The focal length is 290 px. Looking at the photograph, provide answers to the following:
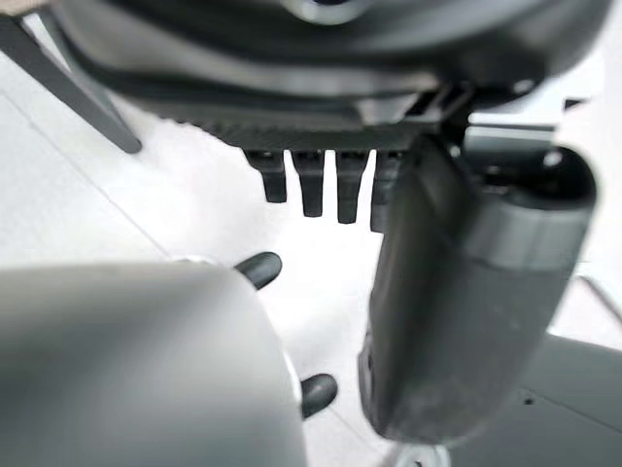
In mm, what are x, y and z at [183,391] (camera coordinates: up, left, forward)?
(-78, 73, 153)

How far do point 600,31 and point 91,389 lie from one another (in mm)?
189

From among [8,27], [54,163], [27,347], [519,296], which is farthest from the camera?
[54,163]

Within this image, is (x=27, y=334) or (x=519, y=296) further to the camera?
(x=27, y=334)

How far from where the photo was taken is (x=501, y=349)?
0.058 m

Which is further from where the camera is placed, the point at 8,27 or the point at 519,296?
the point at 8,27

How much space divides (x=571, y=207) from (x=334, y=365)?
57.8cm

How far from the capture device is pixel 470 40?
42 mm

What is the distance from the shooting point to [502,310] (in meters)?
0.052

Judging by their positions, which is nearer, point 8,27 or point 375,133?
point 375,133

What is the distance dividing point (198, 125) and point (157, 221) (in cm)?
54.1

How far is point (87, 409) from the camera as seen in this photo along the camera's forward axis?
0.390ft

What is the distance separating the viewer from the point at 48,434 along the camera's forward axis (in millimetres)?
104

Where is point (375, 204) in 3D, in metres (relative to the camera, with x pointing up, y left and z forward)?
(0.019, -0.027, 0.157)

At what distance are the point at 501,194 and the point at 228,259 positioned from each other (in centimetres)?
55.0

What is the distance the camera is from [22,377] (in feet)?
0.376

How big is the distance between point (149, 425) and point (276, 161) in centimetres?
12.8

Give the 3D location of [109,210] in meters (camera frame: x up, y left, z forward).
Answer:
(0.053, 0.382, 0.527)

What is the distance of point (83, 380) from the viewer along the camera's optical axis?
0.126m

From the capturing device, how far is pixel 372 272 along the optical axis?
599 mm

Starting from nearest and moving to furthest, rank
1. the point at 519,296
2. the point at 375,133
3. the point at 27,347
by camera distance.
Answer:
the point at 519,296 → the point at 375,133 → the point at 27,347

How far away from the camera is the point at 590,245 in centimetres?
68.7

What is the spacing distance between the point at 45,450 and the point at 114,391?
0.031 m
